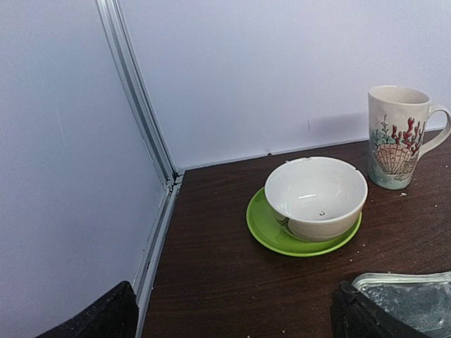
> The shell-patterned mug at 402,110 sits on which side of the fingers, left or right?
Right
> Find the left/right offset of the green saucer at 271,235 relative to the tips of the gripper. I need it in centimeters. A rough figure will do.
Right: 5 cm
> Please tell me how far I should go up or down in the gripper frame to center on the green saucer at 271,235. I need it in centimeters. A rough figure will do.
Down: 9 cm
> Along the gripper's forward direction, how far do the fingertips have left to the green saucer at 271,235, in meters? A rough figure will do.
Roughly 0.16 m
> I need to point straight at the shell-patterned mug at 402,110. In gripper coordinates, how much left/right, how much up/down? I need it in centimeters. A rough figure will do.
Right: 21 cm; up: 6 cm
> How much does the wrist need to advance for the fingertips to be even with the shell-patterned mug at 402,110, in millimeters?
Roughly 183 mm
